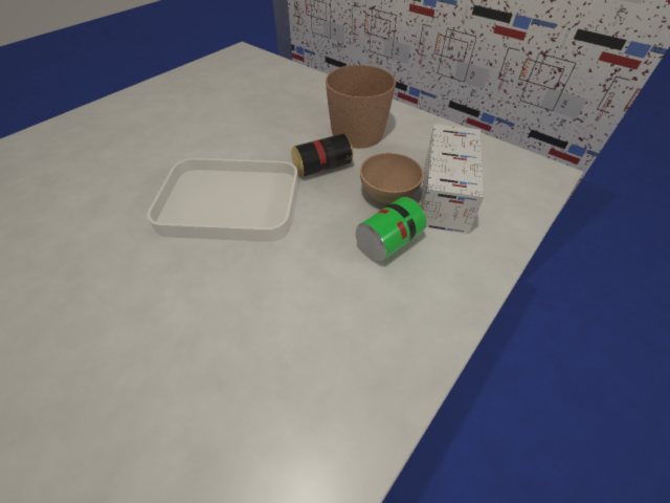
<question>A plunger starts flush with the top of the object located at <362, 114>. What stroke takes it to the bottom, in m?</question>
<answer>0.130</answer>
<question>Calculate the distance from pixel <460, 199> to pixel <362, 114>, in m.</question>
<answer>0.299</answer>
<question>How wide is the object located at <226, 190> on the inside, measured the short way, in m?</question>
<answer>0.190</answer>
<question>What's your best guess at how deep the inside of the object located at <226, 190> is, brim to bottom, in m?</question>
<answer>0.027</answer>
